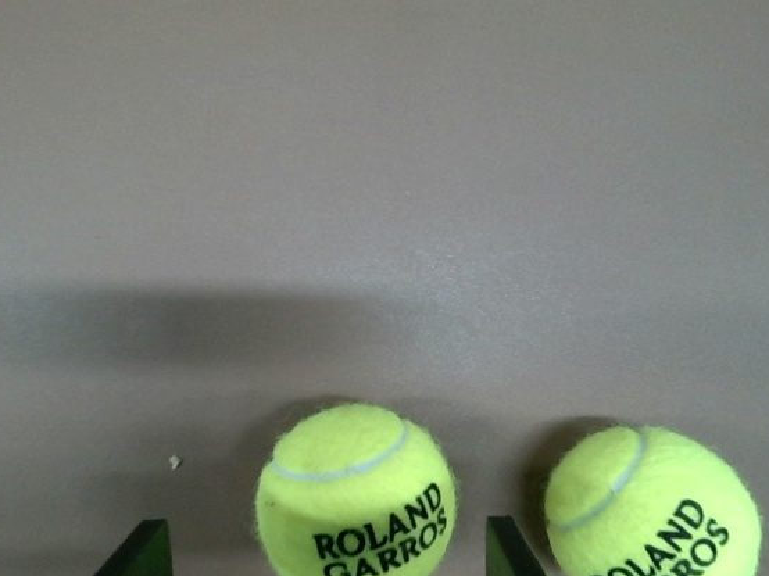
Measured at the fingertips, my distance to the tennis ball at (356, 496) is 1.4 centimetres.
